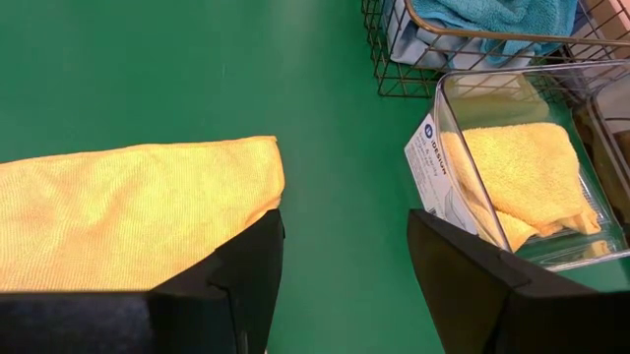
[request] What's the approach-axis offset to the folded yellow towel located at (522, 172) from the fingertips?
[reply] 7.1 inches
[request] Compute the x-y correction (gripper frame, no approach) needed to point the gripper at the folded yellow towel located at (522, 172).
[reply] right: 7.2 inches, then down: 1.7 inches
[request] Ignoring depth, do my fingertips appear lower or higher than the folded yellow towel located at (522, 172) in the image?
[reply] lower
